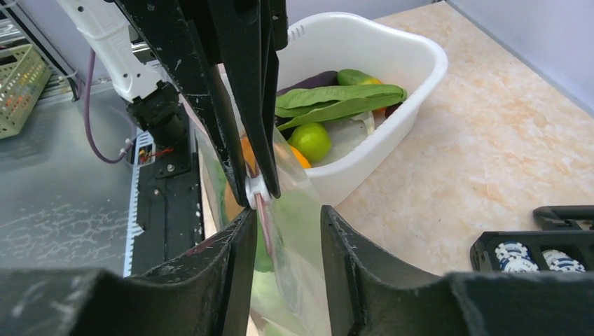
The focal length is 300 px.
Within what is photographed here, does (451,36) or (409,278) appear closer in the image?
(409,278)

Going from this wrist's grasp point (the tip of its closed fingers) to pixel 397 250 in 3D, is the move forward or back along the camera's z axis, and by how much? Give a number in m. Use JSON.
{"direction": "forward", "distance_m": 0.290}

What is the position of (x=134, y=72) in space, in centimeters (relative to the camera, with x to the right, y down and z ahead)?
(-25.6, -15.4, 47.2)

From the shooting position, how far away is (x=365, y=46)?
570mm

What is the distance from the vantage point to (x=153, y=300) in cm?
4.4

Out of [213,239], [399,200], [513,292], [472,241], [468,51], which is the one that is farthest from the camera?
[468,51]

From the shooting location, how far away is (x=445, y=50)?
2.274 ft

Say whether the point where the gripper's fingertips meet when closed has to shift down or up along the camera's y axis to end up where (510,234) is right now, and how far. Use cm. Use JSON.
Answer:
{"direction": "down", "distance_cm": 6.1}

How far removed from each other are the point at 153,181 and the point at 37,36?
18.73 inches

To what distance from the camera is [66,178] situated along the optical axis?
610 mm

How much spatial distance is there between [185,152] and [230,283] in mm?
560

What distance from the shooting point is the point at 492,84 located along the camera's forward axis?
0.609 meters

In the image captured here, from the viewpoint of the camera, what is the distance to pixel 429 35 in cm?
73.6

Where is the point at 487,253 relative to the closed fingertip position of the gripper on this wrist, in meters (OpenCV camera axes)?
(0.240, 0.083, 0.222)

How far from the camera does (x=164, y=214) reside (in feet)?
1.728

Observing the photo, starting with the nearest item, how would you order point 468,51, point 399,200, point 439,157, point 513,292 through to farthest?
point 513,292 → point 399,200 → point 439,157 → point 468,51

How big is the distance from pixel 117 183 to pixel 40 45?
423mm

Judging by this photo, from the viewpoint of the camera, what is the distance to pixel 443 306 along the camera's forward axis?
36 mm

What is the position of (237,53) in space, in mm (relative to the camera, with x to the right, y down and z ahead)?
(-21, -41, 107)

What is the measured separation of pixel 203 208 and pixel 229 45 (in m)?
0.462

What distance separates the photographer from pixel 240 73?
0.362ft

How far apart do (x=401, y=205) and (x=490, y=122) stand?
0.822 feet

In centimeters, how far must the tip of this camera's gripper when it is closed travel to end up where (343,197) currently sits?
33.9

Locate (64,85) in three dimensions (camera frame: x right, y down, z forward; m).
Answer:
(-0.638, -0.233, 0.819)

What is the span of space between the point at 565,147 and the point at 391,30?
35.3 centimetres

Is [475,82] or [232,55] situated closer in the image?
[232,55]
